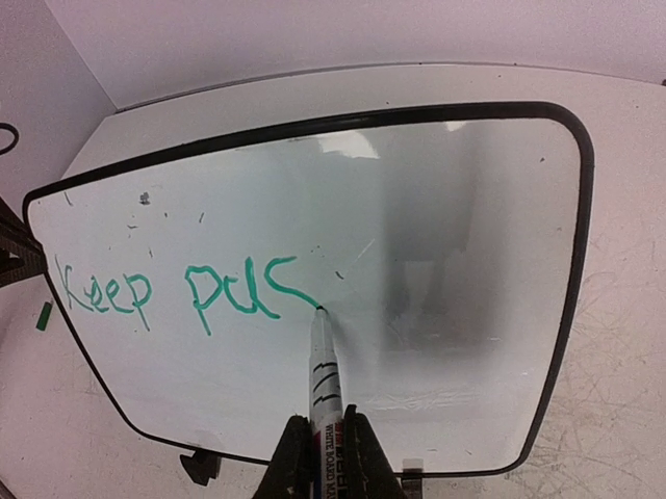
Input: Which object, point (x=569, y=104) or point (x=497, y=318), has more distance to the camera?
(A) point (x=569, y=104)
(B) point (x=497, y=318)
Output: A
Input: What's the 3D distance point (x=239, y=416) to point (x=547, y=155)?
(A) 39.6 centimetres
(B) 20.5 centimetres
Output: B
Input: Tell me how far into the scene point (x=547, y=155) sits, measured from the camera.
(A) 5.8 centimetres
(B) 18.6 centimetres
(C) 3.3 centimetres
(D) 10.4 centimetres
Output: D
Input: Kindly provide the distance between point (x=497, y=318) and point (x=114, y=221).
(A) 30.6 centimetres
(B) 10.3 centimetres
(C) 52.6 centimetres
(D) 17.8 centimetres
Output: D
Input: Depth estimate for point (x=474, y=73), please.
(A) 92.6 centimetres
(B) 29.6 centimetres
(C) 63.3 centimetres
(D) 43.3 centimetres
Output: D
Input: Guess how far point (x=114, y=221) is from the lens.
(A) 15.1 centimetres
(B) 9.5 centimetres
Output: A
Input: between point (x=239, y=416) and point (x=503, y=273) which is further from camera
(A) point (x=239, y=416)
(B) point (x=503, y=273)
Output: A
